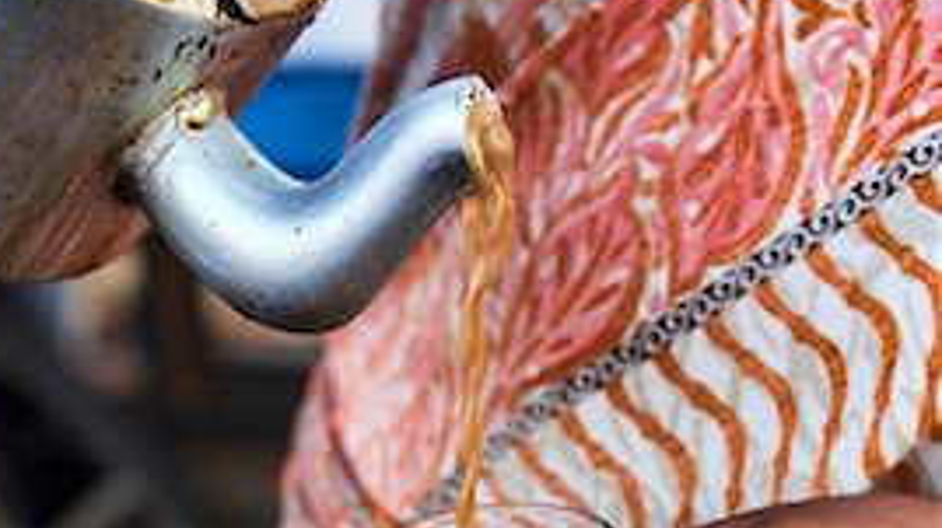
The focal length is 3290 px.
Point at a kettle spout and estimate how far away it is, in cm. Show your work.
Location: (295, 218)
Edges: (155, 225), (471, 180)
Apparent size = √((471 - 155)² + (225 - 180)²) = 319 px
Actual size ≈ 7.9 cm
Depth = focal length · actual size / apparent size = 3290 · 7.9 / 319 = 81.5 cm
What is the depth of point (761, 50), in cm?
89.6
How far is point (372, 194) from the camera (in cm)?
79.5
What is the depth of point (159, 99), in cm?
82.1
